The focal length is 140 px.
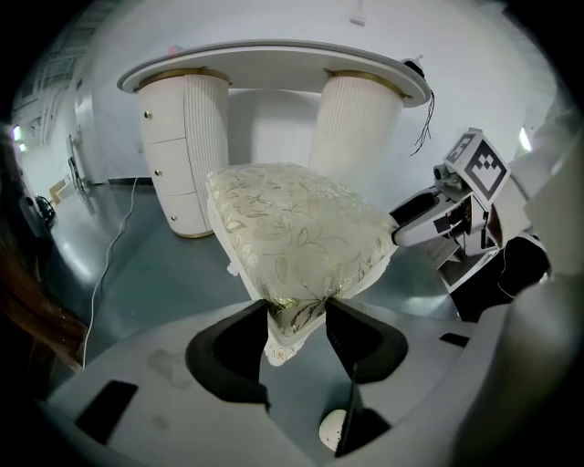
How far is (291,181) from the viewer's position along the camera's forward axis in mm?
183

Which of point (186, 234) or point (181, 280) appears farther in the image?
point (186, 234)

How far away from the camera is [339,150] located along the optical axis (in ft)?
1.221

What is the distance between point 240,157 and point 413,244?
1.003m

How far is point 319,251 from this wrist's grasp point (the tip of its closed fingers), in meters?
0.040

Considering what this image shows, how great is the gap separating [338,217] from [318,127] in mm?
415

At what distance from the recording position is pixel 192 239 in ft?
2.018

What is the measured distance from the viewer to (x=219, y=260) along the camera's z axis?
0.565 m

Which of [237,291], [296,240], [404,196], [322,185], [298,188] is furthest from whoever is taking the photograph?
[404,196]

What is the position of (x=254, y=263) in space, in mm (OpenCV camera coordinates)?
(-32, 24, 104)

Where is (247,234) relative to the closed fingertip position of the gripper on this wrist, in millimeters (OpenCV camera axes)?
(-49, -51, 5)

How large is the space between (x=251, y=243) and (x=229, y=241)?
24 millimetres

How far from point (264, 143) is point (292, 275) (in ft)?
2.980

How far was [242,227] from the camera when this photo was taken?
0.391 feet

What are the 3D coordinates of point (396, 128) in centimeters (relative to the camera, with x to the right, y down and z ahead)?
(32.2, -33.2, 31.5)

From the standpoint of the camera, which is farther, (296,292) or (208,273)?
(208,273)

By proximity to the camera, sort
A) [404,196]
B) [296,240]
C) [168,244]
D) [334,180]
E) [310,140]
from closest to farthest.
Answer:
1. [296,240]
2. [334,180]
3. [168,244]
4. [310,140]
5. [404,196]

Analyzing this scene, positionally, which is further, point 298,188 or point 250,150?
point 250,150

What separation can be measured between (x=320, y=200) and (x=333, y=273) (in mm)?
87

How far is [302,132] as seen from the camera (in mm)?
710

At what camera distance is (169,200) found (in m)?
0.463

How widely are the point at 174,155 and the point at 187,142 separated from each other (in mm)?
66

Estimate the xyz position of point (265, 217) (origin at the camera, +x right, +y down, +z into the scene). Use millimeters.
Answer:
(-27, -14, 126)

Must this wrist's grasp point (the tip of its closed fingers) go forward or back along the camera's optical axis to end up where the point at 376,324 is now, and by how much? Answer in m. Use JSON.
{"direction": "back", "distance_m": 0.058}

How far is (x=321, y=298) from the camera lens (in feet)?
0.312

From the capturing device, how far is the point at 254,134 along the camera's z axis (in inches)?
28.68

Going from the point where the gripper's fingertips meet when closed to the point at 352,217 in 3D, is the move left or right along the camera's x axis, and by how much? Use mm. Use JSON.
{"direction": "right", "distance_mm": 56}
